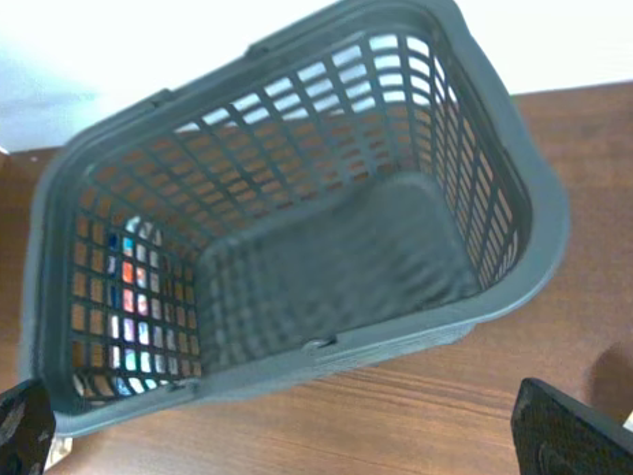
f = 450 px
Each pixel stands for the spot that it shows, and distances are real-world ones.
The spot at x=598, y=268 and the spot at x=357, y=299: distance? About 26.8 cm
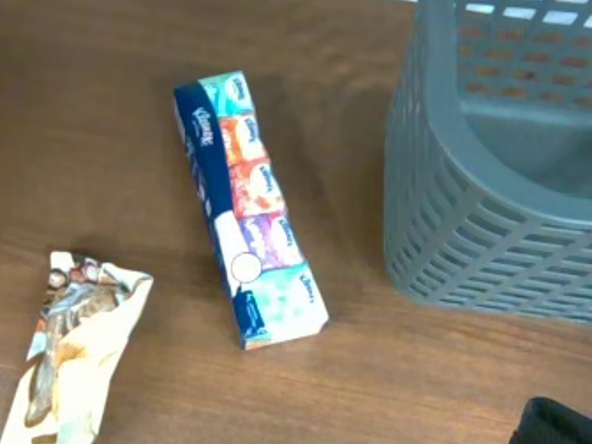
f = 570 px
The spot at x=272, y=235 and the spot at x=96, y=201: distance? About 19.1 cm
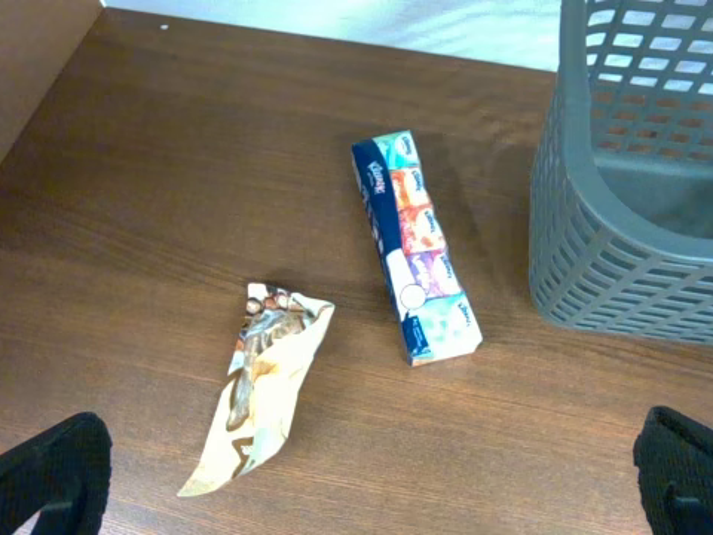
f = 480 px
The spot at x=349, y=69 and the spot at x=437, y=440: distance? About 51.8 cm
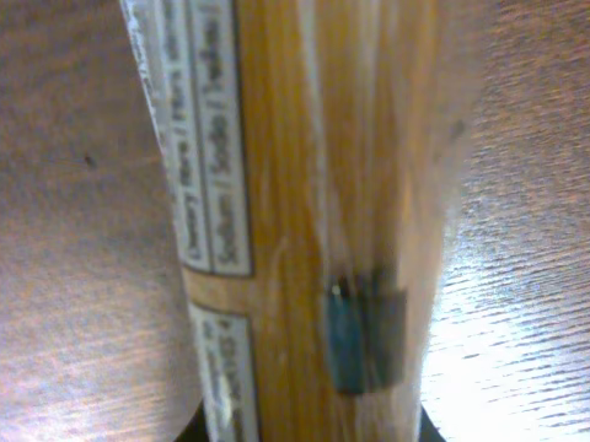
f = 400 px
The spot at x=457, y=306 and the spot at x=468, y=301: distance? About 0.3 cm
